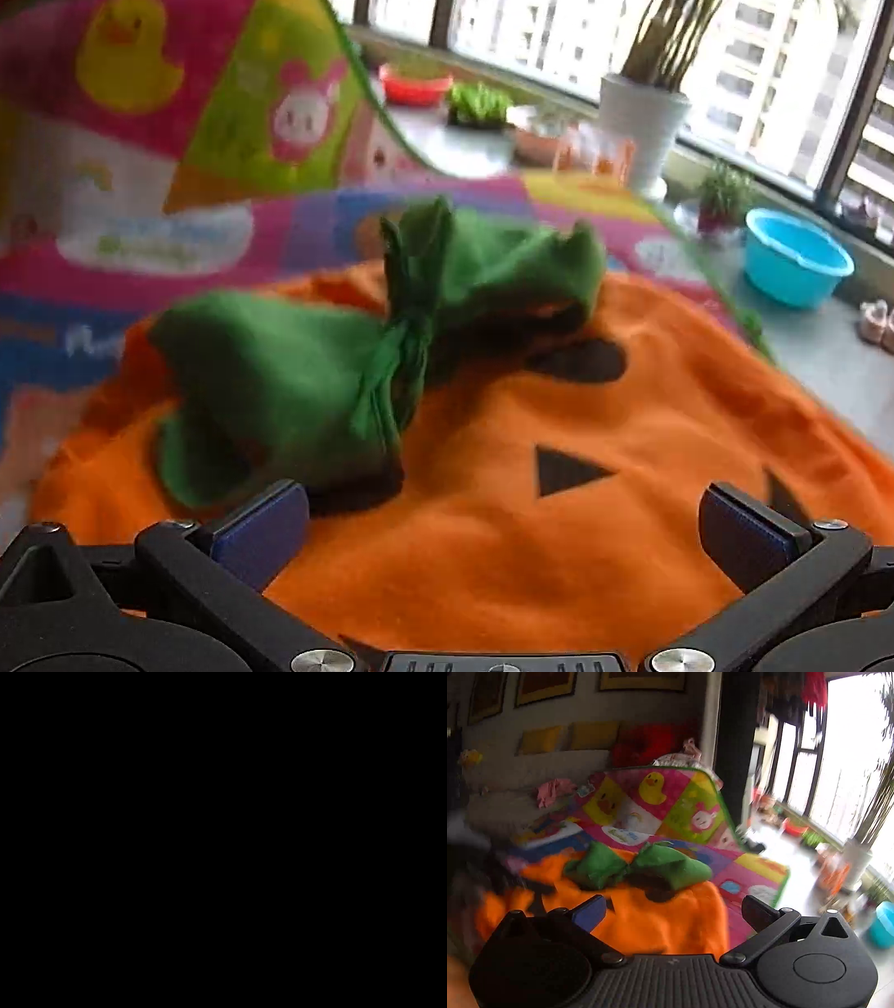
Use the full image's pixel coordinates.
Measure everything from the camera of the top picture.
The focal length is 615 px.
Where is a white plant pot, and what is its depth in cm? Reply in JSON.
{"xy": [640, 127], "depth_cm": 179.4}
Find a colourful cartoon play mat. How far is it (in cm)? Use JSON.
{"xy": [51, 208], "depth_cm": 48.4}
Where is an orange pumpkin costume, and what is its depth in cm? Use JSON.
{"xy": [501, 495], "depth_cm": 22.8}
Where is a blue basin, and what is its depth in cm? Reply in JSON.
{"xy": [795, 270], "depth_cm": 157.9}
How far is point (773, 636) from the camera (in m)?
0.063
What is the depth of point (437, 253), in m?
0.297
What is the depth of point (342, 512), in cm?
22.5
